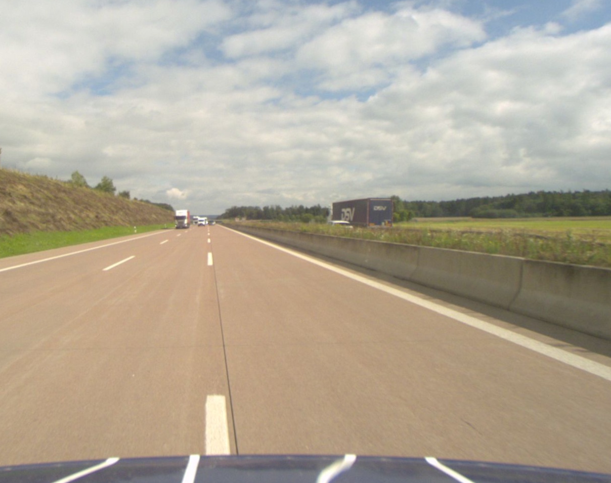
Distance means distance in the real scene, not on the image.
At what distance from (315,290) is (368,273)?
3.48m

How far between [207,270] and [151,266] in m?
2.91

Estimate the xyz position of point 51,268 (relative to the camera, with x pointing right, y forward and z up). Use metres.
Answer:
(-9.37, 15.42, -1.05)

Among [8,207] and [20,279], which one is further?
[8,207]

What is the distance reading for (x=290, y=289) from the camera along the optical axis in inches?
432

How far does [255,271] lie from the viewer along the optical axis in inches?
575

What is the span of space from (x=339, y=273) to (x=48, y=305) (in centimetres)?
813

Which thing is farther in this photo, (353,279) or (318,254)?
(318,254)

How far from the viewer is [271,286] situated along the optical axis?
11.4m

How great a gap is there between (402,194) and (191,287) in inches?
1557

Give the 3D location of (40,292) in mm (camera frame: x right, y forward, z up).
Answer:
(-6480, 10167, -1285)

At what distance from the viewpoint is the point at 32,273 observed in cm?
1399

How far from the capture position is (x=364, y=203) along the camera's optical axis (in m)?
51.5

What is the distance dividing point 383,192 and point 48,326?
140 feet

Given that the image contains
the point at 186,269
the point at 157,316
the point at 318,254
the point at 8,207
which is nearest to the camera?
the point at 157,316

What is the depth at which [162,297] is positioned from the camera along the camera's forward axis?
377 inches

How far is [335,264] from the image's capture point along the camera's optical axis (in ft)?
54.3

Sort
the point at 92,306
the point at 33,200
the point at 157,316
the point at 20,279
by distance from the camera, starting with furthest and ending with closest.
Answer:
the point at 33,200 > the point at 20,279 > the point at 92,306 > the point at 157,316

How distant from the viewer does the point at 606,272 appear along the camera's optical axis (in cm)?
674

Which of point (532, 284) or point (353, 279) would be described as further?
point (353, 279)

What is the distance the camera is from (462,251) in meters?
10.9

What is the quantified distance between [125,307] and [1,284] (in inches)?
235

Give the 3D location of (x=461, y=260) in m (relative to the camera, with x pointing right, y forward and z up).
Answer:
(2.78, 9.72, -0.34)
